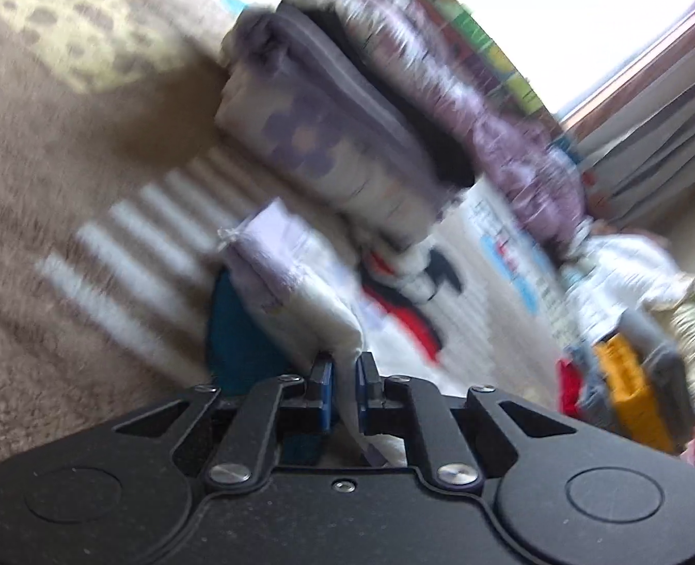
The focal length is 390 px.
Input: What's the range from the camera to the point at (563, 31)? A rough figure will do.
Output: 124 cm
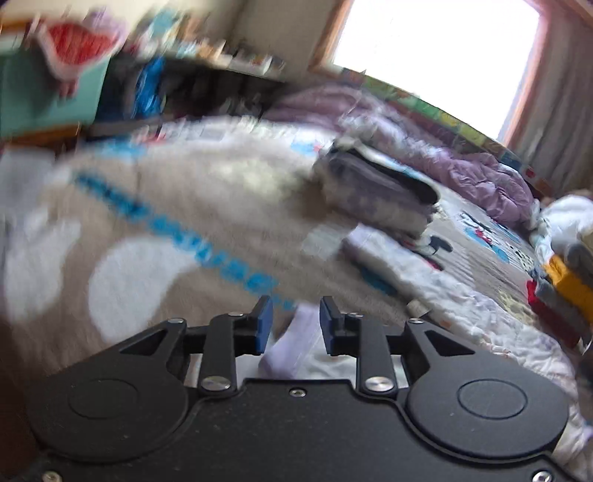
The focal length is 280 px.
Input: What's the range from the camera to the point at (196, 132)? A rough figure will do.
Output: 60 cm
